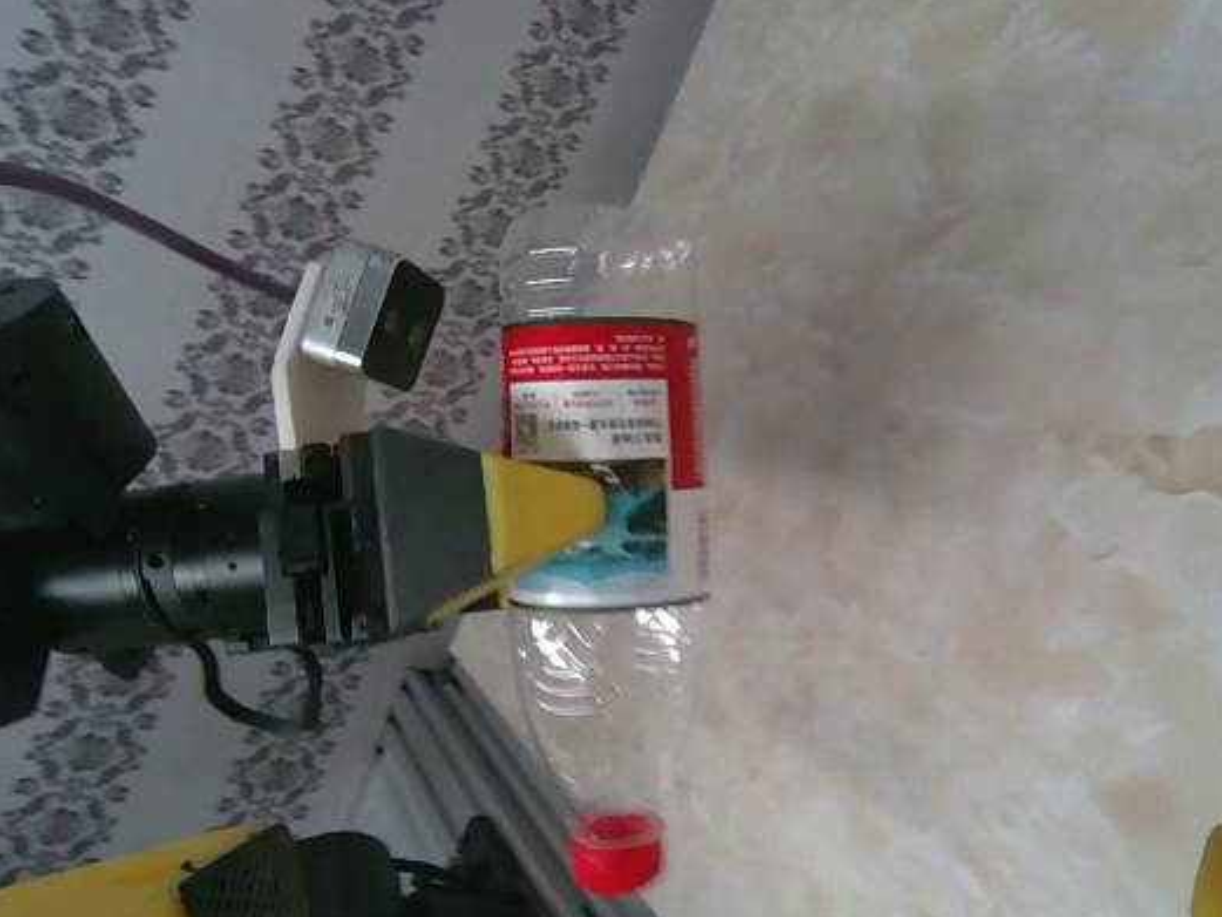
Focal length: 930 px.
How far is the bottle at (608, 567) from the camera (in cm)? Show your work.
Real size: about 22.7 cm
Edges: (597, 206), (618, 895)
Size in the image = sqrt((618 - 597)^2 + (895 - 206)^2) = 689 px
Depth = focal length * real size / size in the image = 930 * 22.7 / 689 = 30.6 cm
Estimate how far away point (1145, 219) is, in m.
0.350
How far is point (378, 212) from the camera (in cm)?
67.6
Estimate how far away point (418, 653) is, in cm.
77.6
